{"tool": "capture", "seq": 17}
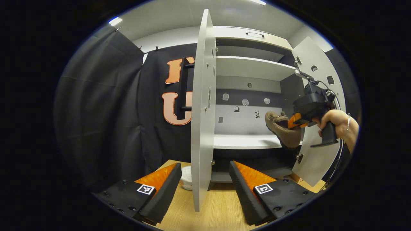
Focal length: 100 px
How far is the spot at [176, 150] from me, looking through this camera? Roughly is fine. ~87 cm.
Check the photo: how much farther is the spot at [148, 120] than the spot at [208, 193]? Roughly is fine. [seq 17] ~48 cm.
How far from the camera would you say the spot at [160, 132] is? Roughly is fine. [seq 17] ~89 cm.
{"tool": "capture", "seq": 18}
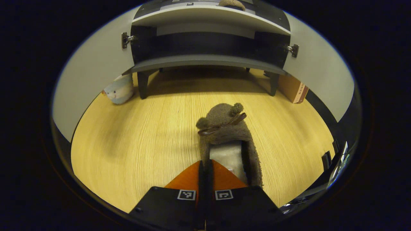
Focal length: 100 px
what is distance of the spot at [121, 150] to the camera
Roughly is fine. ~18 cm.
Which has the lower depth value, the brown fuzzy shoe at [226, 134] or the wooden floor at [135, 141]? The brown fuzzy shoe.
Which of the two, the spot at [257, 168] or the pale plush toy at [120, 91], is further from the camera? The pale plush toy at [120, 91].
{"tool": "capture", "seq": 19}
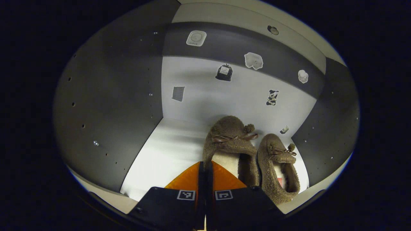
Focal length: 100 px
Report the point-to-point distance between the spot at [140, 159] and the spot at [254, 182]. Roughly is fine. ~22 cm.
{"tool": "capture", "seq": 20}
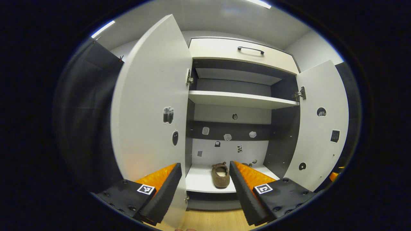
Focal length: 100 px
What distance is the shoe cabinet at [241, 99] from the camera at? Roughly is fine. ~40 cm.
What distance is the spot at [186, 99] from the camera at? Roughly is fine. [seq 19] ~25 cm.
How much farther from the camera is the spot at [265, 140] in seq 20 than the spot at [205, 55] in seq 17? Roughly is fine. 42 cm.
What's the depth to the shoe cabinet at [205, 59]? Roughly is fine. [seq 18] ~22 cm.
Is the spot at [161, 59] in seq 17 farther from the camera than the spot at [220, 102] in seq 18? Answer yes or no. Yes.
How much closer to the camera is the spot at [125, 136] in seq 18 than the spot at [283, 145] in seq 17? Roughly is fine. 13 cm.
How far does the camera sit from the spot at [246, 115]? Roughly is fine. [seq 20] ~60 cm.
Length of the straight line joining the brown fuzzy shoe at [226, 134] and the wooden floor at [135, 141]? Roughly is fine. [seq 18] ~21 cm.
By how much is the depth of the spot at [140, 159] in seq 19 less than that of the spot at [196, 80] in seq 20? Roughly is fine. 41 cm.
